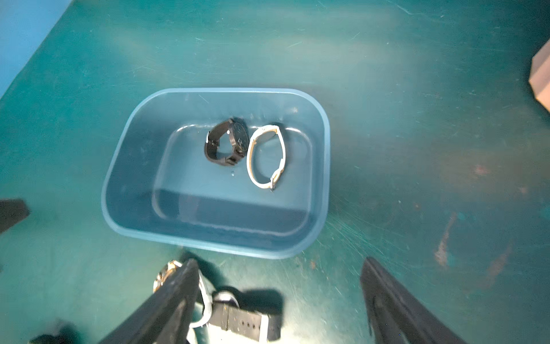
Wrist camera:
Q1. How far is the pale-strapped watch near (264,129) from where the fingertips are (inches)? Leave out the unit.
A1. 7.1

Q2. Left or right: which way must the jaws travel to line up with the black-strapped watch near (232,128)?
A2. left

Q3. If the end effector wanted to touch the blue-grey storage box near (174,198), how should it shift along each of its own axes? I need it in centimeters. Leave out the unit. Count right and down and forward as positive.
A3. [-13.9, 6.8, 15.6]

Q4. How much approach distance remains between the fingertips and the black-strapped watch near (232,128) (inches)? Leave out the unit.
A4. 6.9

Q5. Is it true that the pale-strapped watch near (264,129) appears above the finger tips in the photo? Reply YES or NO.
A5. YES

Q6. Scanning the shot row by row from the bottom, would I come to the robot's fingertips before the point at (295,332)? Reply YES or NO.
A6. NO

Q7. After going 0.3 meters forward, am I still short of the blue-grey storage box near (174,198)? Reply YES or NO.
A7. NO

